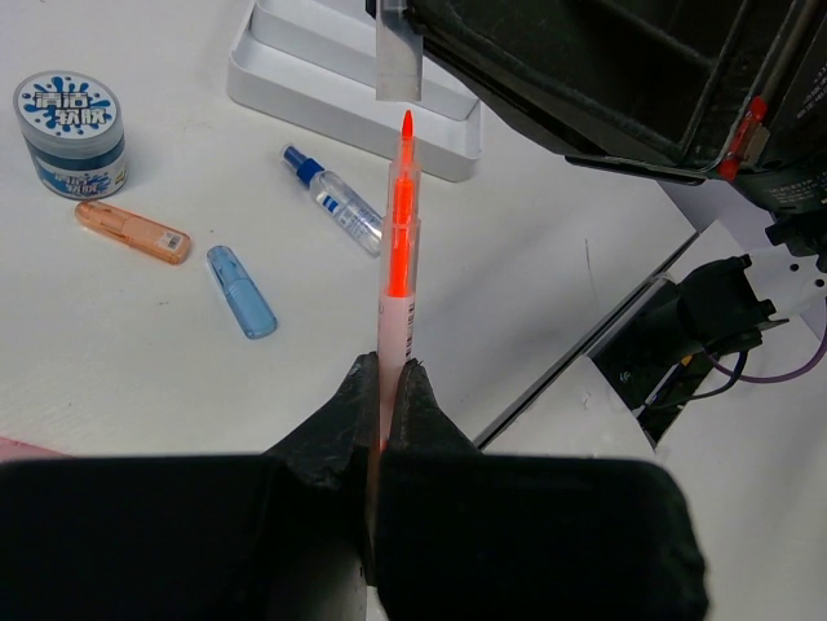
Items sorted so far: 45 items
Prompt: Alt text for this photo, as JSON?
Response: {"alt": "A black gripper holds an upright pen with a bright orange tip over a white table with small items on it."}

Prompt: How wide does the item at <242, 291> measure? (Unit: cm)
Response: 2.5 cm

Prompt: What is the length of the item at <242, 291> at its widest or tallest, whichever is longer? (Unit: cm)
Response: 8.6 cm

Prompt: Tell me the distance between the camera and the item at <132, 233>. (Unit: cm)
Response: 39.2 cm

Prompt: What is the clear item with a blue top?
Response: A small spray bottle

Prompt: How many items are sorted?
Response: 45 items

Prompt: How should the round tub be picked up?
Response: Grip it around its sides and keep it upright so the lid stays on.

